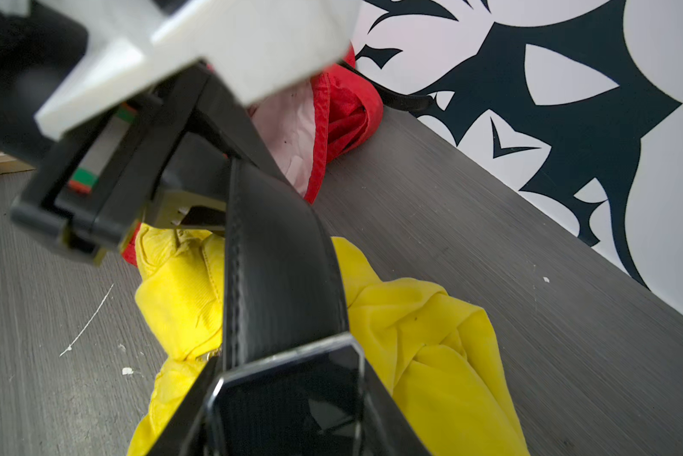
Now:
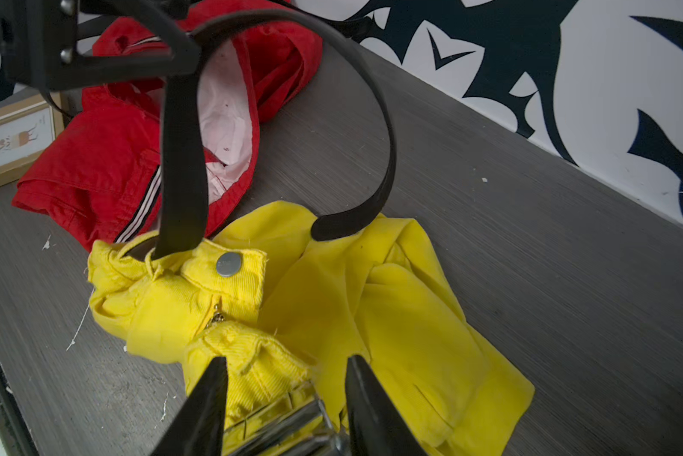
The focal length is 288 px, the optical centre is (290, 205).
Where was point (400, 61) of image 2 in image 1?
[456, 142]
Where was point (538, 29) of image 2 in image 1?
[614, 139]
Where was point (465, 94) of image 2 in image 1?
[523, 187]
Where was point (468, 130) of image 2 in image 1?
[526, 223]
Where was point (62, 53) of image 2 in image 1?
moved
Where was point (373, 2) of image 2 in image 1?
[438, 84]
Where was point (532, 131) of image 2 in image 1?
[597, 241]
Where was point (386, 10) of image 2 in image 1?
[449, 94]
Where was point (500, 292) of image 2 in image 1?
[569, 418]
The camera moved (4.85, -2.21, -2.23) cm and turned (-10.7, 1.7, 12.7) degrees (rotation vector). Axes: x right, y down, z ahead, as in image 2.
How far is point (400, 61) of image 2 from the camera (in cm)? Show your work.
Match in image 1: (456, 142)
Lens distortion: small, but non-square pixels can throw off triangulation
Depth ≈ 53.0 cm
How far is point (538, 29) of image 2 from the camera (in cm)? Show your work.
Match in image 1: (614, 139)
Lens distortion: small, but non-square pixels can throw off triangulation
Depth ≈ 37.4 cm
